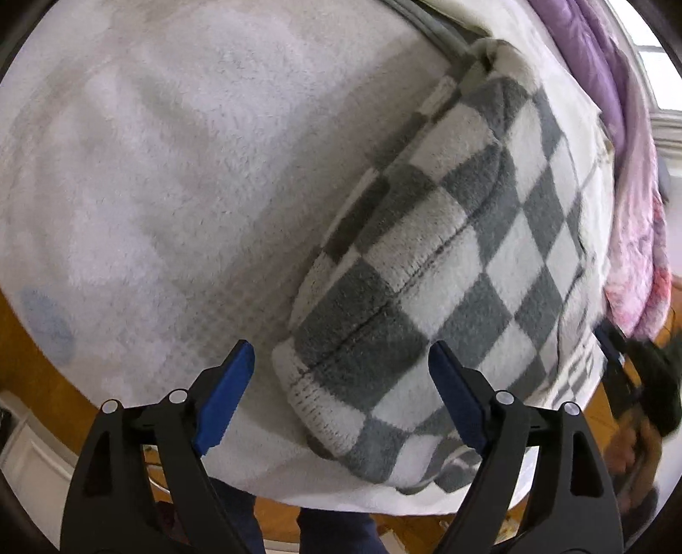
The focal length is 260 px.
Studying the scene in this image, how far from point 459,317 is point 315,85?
15.5 centimetres

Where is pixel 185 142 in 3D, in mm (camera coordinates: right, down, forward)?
(-84, -72, 109)

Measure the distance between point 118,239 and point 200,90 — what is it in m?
0.10

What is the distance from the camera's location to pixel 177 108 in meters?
0.10

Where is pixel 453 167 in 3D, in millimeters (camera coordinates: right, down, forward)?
(52, -51, 107)

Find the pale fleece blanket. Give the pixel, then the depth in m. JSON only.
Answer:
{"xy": [192, 170], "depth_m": 0.114}

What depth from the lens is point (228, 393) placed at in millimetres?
84

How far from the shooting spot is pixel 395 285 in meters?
0.11

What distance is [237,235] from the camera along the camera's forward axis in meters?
0.13

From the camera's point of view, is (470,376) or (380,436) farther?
(380,436)

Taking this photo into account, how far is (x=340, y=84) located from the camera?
5.09 inches

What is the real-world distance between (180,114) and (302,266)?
4.53 inches

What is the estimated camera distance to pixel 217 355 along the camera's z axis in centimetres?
13.7

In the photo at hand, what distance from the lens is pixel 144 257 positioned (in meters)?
0.11

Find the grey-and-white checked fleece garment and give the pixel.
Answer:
(448, 273)

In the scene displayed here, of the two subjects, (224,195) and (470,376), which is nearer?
(470,376)

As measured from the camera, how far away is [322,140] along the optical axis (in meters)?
0.13

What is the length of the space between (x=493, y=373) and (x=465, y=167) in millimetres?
129

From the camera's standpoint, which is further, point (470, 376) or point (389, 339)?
point (389, 339)
